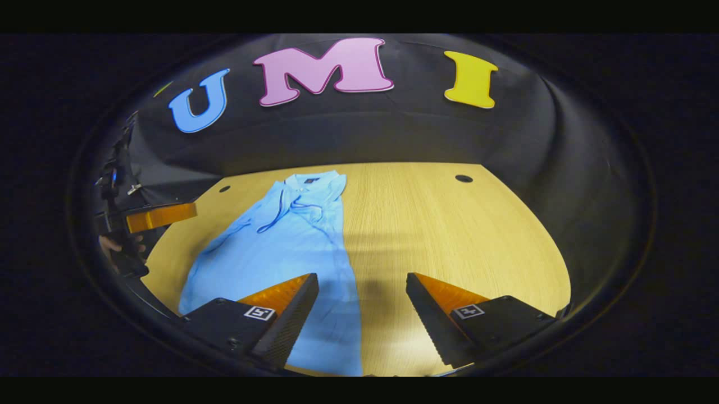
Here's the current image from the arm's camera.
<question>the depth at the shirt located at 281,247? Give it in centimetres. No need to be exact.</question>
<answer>31 centimetres or so.</answer>
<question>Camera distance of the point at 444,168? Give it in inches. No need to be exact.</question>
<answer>Maybe 21 inches.</answer>
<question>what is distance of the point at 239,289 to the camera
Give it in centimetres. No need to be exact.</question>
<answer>The camera is 22 centimetres from the point at 239,289.</answer>
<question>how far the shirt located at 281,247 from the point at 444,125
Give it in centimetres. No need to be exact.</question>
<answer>That's roughly 59 centimetres.</answer>
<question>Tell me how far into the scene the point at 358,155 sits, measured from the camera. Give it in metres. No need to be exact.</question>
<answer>Around 0.56 metres.</answer>
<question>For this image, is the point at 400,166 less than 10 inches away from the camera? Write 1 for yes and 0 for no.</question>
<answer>0</answer>
